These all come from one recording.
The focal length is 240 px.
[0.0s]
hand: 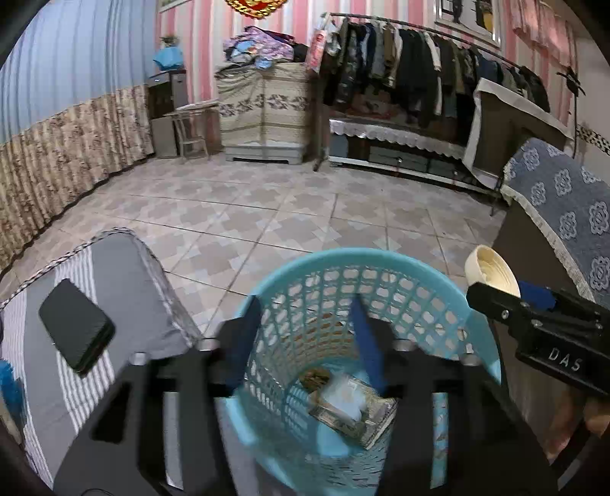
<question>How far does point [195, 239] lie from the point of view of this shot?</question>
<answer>1.08 metres.</answer>
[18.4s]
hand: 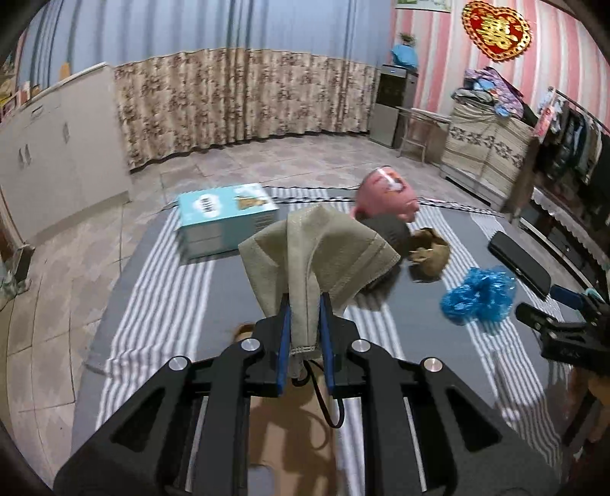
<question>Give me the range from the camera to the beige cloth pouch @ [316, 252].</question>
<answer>0.12 metres.</answer>
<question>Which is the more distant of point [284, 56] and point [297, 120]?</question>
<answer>Point [297, 120].</answer>
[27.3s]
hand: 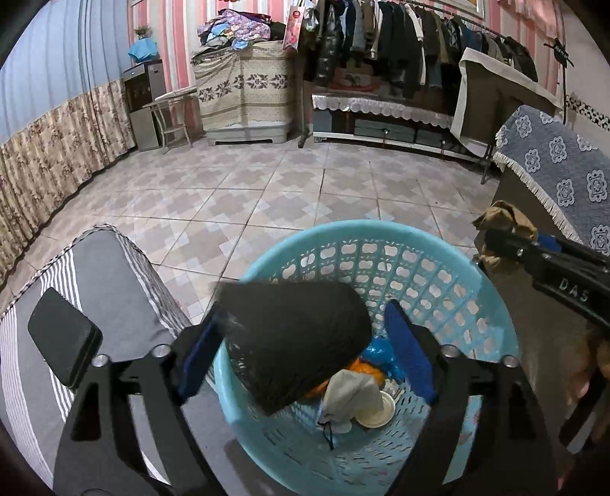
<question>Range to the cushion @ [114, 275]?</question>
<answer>0.21 metres.</answer>
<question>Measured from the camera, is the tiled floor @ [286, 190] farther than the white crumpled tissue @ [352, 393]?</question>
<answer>Yep.</answer>
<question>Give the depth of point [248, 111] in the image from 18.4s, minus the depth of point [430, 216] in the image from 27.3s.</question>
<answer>0.84 metres.</answer>
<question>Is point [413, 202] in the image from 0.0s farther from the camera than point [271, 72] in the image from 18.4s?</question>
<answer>Nope.</answer>
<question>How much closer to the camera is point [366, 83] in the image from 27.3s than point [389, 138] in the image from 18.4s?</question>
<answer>0.80 metres.</answer>
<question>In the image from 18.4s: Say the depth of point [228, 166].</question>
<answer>1.65 metres.</answer>
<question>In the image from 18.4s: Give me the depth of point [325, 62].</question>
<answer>1.94 metres.</answer>
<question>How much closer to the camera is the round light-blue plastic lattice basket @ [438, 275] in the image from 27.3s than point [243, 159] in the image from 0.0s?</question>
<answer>1.78 metres.</answer>
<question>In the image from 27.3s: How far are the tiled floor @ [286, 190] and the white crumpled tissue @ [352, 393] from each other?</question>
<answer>1.10 metres.</answer>
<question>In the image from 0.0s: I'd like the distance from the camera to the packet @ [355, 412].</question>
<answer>0.28 metres.</answer>
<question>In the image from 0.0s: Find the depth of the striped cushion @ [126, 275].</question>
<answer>0.24 metres.</answer>
